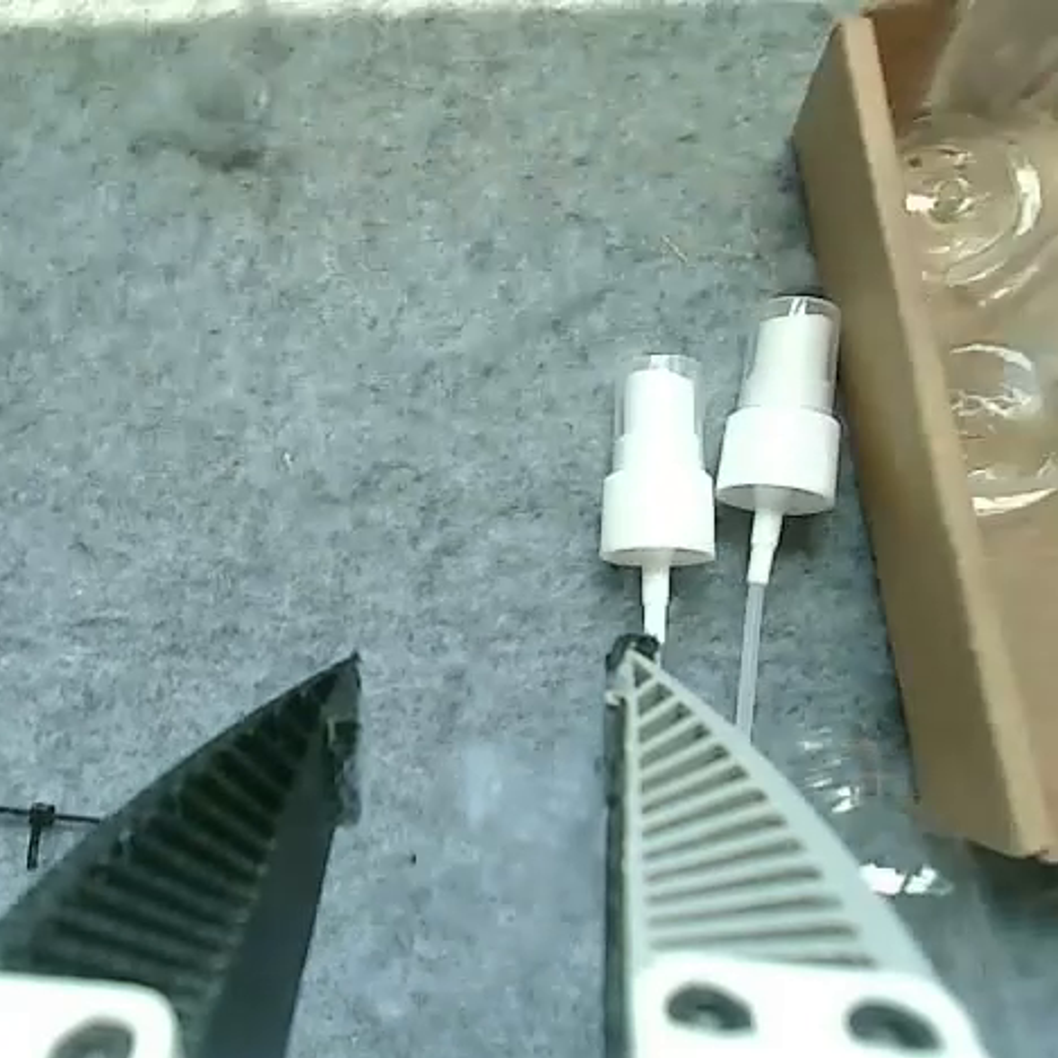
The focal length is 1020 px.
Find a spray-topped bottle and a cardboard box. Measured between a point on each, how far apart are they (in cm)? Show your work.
Spray-topped bottle: at (656, 525), depth ≈ 20.0 cm
Cardboard box: at (980, 729), depth ≈ 17.4 cm
Gap in the image plane ≈ 5.9 cm
Depth gap = 20.0 − 17.4 = 2.6 cm
Distance = √(gap in the image plane² + depth gap²) = √(5.9² + 2.6²) = 6.4 cm
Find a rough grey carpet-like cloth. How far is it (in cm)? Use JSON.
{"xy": [134, 371], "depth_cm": 23.8}
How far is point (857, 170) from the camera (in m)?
0.193
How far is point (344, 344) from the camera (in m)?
0.233
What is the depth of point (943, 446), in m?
0.176
